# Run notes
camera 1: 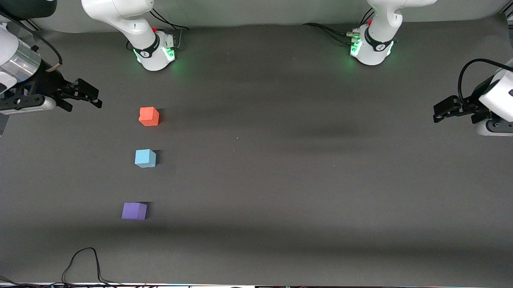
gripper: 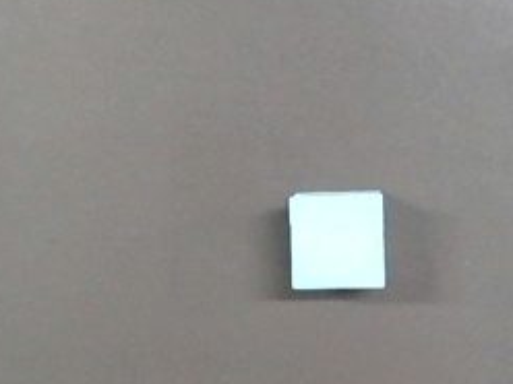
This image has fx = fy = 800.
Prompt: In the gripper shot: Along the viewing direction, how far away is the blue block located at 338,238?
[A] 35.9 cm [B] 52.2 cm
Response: [B]

